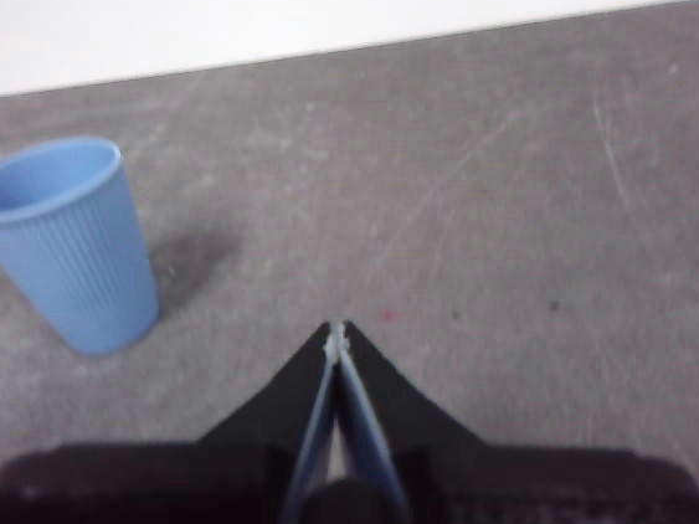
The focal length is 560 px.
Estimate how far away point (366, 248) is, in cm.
37.0
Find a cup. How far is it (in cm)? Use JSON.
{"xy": [63, 242], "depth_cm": 25.7}
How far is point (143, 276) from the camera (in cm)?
31.8
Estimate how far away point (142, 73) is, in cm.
77.3
